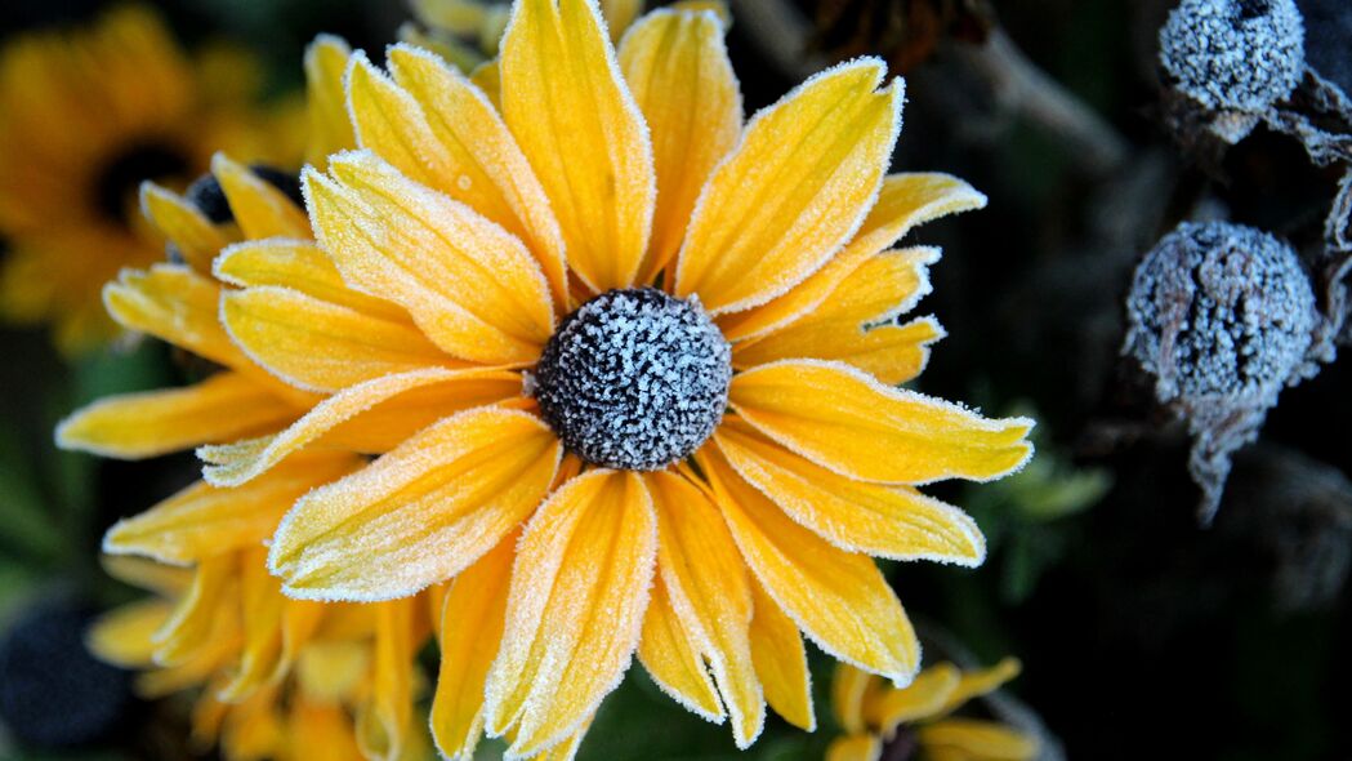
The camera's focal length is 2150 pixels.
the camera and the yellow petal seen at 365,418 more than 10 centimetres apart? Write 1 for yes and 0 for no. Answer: 1
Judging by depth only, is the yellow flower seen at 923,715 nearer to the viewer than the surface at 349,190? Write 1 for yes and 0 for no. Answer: 0
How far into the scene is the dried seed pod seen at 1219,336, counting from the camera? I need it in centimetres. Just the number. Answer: 19.9
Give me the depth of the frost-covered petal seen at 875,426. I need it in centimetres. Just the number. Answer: 18.8
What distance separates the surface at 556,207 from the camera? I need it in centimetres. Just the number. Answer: 19.7
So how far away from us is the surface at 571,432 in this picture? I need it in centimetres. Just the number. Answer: 19.5
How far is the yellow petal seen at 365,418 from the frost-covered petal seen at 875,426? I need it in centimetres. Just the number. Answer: 4.5
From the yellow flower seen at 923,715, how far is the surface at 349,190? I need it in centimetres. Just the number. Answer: 7.8
